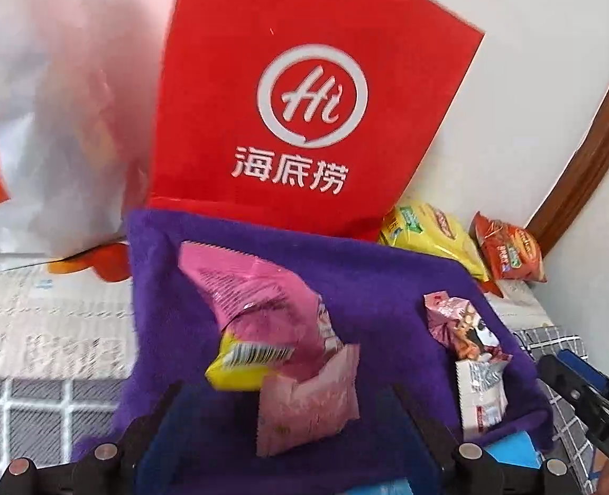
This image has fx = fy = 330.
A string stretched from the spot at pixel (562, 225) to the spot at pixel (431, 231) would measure 0.409 metres.
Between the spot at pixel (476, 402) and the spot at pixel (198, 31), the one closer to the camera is the spot at pixel (198, 31).
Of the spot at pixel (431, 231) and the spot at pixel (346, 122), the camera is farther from the spot at pixel (431, 231).
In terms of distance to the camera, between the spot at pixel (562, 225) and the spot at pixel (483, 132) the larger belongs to the spot at pixel (562, 225).
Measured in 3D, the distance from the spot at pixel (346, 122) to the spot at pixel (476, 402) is 0.244 metres.
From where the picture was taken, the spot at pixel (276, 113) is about 0.231 metres away.
